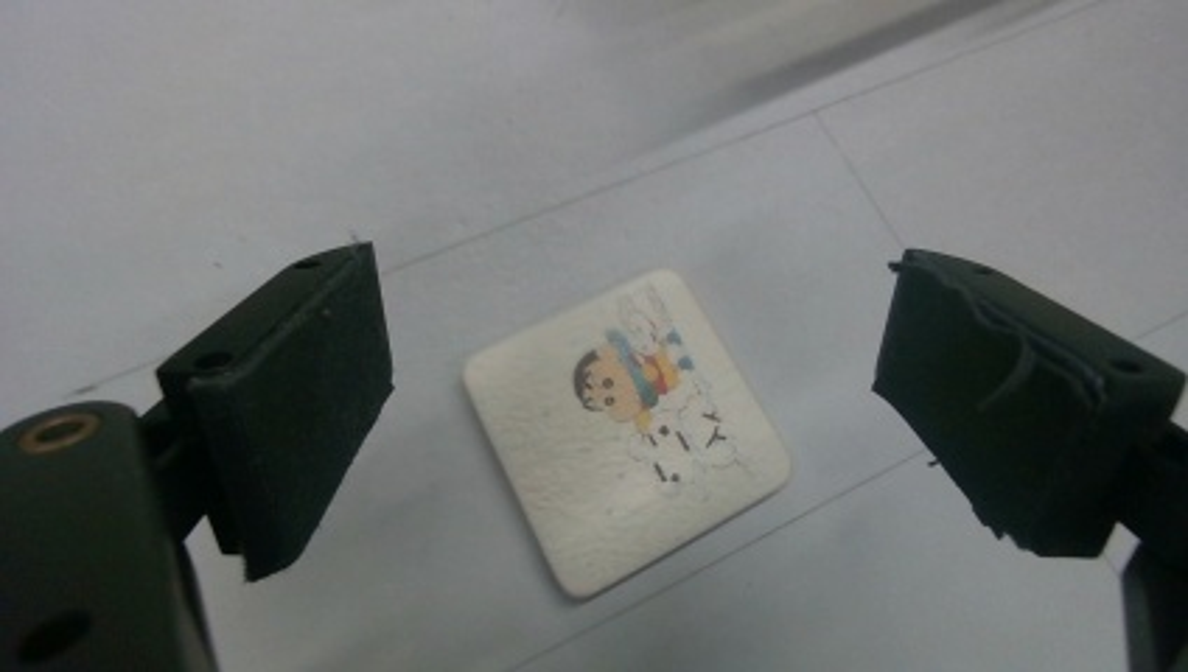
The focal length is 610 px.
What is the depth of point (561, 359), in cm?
13.9
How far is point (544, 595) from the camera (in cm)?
12.6
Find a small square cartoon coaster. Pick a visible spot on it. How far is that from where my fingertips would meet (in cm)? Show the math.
Where the fingertips would meet: pixel (621, 310), depth ≈ 10.8 cm
Small square cartoon coaster: pixel (631, 435), depth ≈ 13.4 cm
Forward = object depth − fingertip depth = 13.4 − 10.8 = 2.6 cm
Right of the fingertips ≈ 0.4 cm
Down from the fingertips ≈ 2.6 cm
Straight-line distance = √(forward² + right² + down²) = √(2.6² + 0.4² + 2.6²) = 3.7 cm
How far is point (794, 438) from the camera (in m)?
0.140
